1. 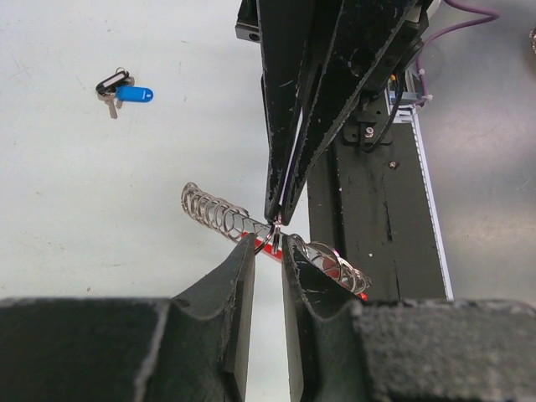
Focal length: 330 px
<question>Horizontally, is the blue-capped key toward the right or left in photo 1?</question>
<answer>left</answer>
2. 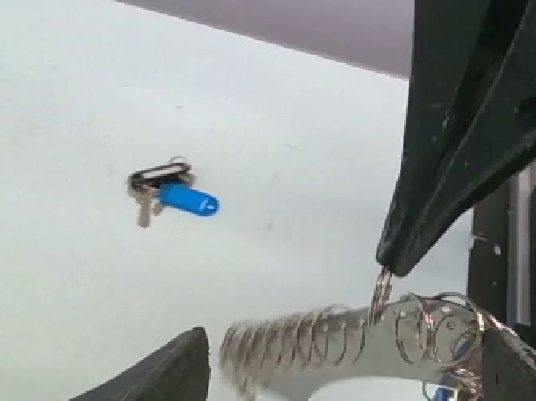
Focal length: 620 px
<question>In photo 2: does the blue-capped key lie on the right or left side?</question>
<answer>left</answer>
